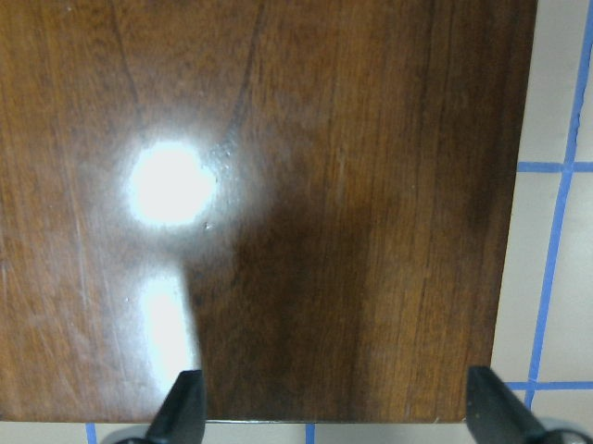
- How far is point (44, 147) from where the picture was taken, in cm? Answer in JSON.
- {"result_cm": 18.3}
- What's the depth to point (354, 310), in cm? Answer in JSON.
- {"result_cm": 20.6}
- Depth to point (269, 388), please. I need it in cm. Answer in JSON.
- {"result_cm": 21.5}
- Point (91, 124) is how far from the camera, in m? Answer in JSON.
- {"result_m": 0.181}
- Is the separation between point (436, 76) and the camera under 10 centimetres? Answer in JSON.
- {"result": false}
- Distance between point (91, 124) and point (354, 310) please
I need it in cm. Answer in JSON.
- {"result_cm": 14.4}
